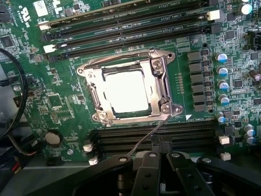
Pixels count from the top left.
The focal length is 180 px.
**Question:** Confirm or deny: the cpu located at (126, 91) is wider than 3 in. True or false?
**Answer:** False

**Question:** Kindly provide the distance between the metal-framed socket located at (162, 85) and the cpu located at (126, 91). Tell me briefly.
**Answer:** 1.5 in

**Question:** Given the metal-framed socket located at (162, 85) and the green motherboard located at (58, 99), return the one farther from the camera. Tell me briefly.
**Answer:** It would be the green motherboard.

